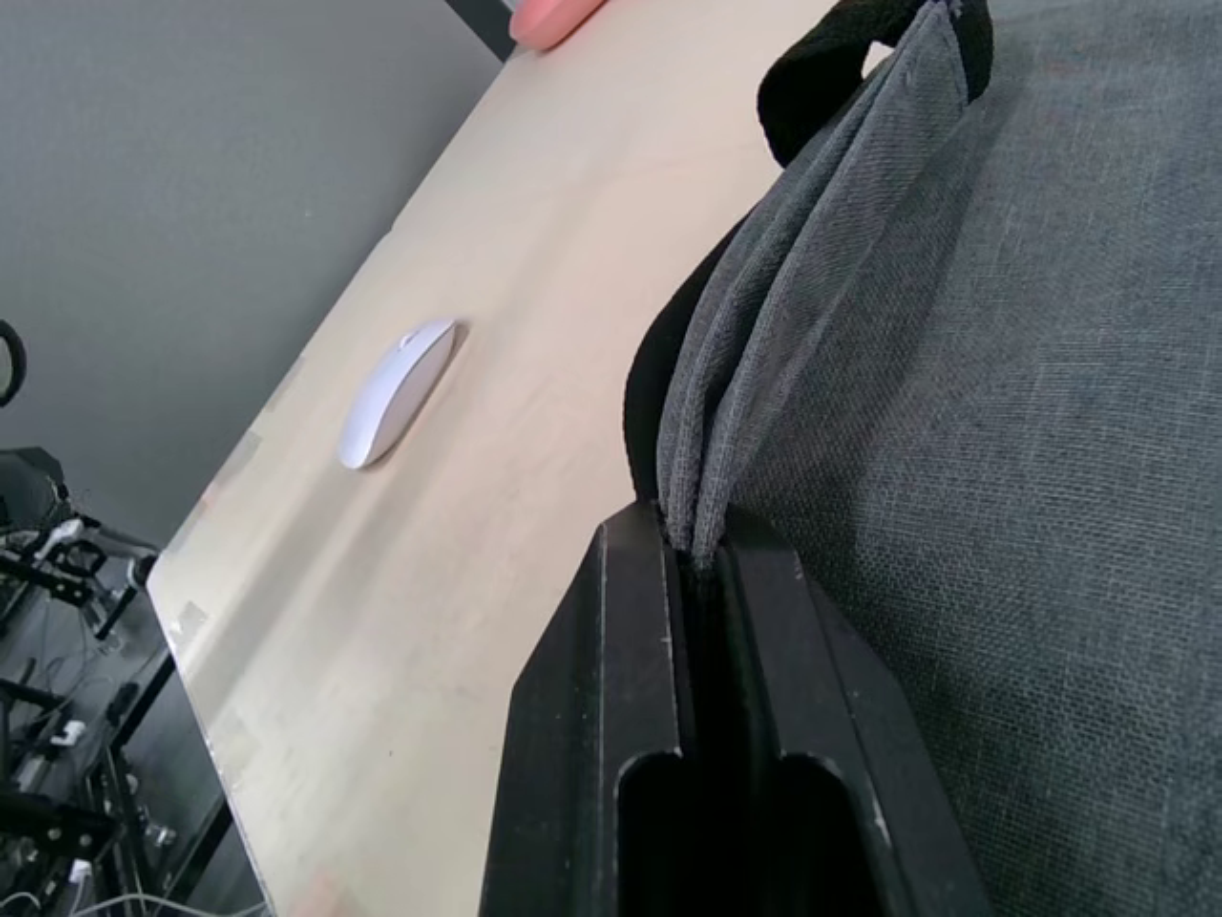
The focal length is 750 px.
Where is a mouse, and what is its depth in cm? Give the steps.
Location: (401, 381)
Edge pixels: (347, 467), (439, 320)
Size in pixels = sqrt((439 - 347)^2 + (467 - 320)^2) = 173 px
Real size: about 10.4 cm
Distance = focal length * real size / size in pixels = 750 * 10.4 / 173 = 45.1 cm
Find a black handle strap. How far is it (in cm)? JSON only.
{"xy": [812, 65], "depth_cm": 12.7}
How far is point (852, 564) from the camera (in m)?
0.100
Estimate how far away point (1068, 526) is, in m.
0.089
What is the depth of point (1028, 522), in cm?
9.2
